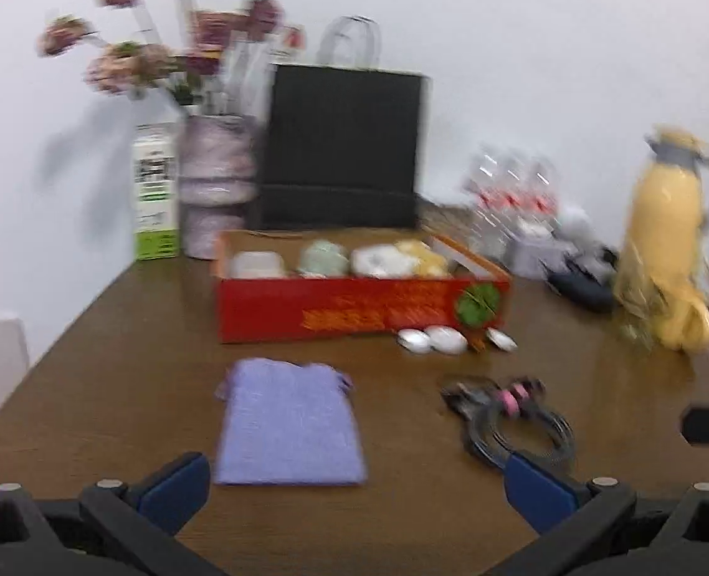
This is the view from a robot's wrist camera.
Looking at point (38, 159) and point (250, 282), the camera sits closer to point (250, 282).
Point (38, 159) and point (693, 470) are 1.094 meters apart.
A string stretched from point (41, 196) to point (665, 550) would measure 1.008 meters.
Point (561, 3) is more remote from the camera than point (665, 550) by 0.689 meters.
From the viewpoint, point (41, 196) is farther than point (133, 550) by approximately 0.702 meters.
